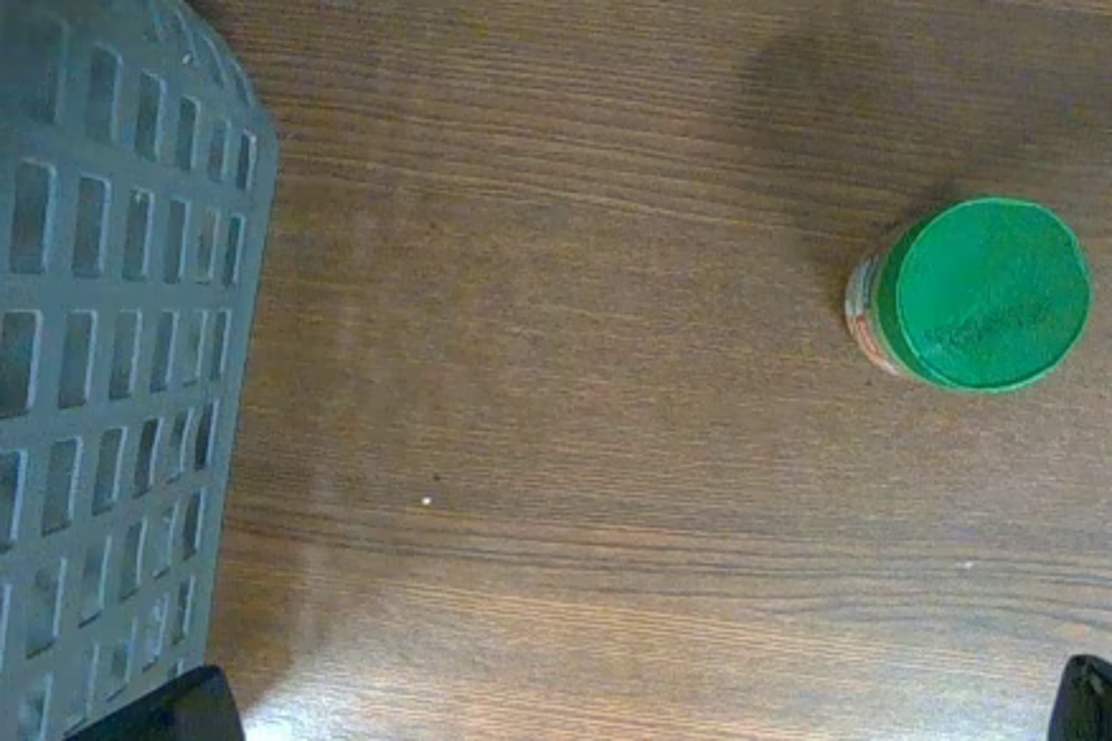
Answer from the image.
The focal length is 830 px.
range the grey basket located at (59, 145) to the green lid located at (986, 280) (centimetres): 27.4
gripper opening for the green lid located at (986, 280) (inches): 2.8
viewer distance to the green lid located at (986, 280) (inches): 10.9
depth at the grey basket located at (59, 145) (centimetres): 20.9
